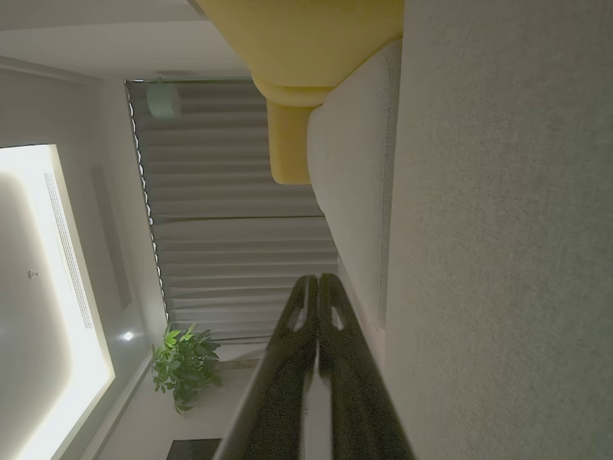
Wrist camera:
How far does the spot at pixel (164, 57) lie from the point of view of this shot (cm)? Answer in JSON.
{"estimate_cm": 251.6}
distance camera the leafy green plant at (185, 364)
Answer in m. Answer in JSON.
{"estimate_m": 3.412}
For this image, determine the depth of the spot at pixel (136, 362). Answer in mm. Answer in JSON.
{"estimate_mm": 4014}
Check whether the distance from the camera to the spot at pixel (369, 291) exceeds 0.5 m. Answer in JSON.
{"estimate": true}
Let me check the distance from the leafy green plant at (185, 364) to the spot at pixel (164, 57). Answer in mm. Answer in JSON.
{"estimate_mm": 2672}
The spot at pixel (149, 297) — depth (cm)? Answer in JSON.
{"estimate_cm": 418.8}
